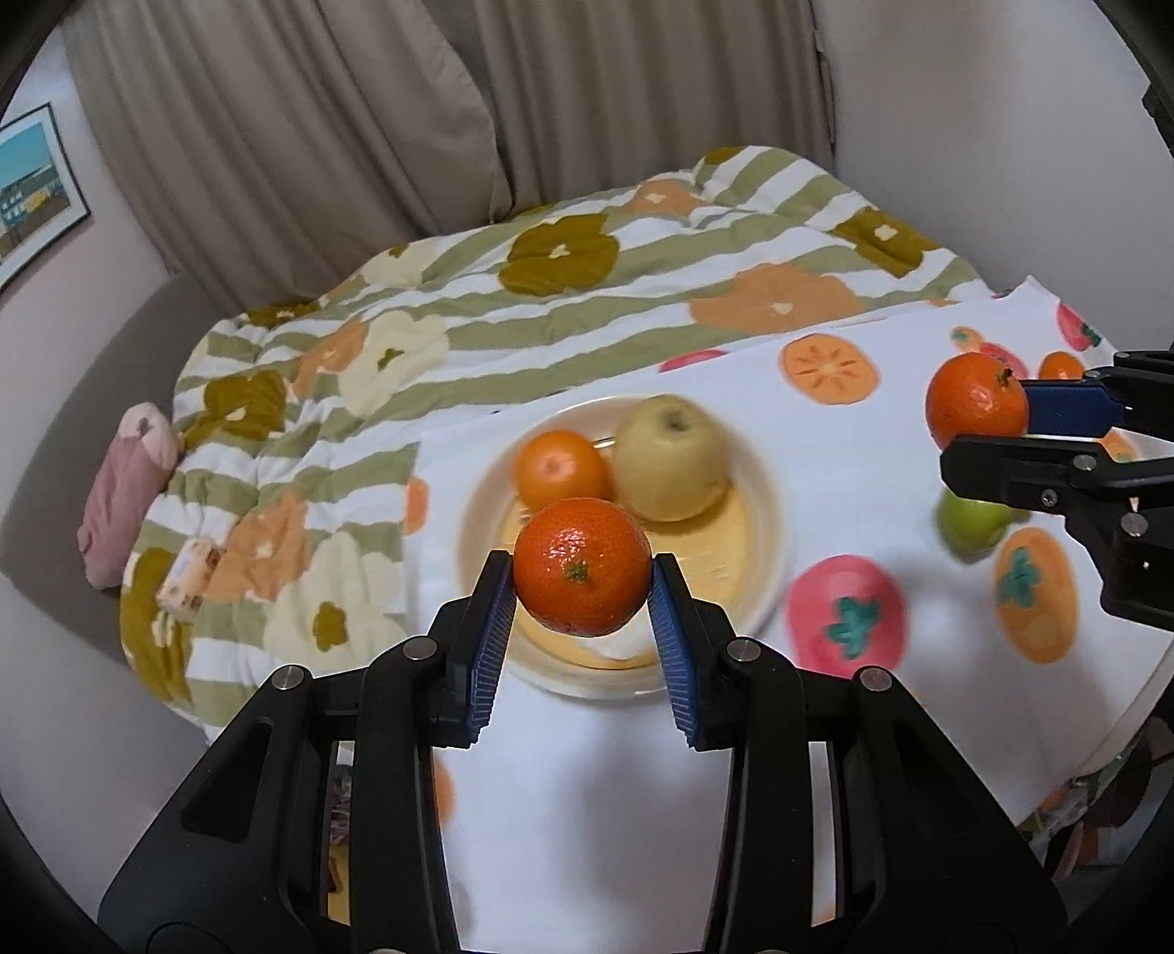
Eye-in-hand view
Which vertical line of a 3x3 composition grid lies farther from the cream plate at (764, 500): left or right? left
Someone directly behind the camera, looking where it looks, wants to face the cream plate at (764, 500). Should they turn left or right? right
